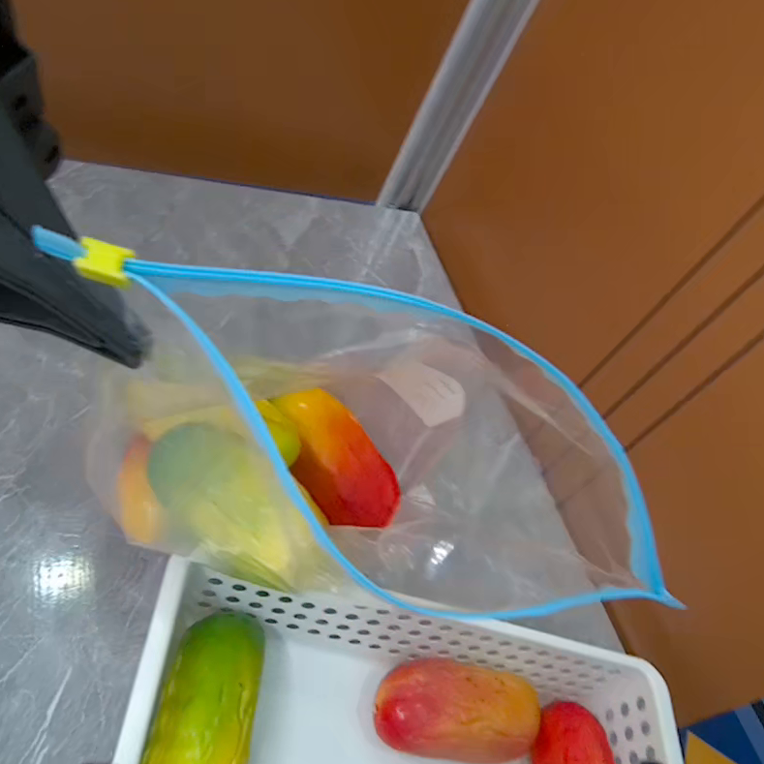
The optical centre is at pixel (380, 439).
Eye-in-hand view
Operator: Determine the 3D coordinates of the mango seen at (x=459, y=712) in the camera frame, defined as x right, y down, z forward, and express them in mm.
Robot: (55, 167, 408)
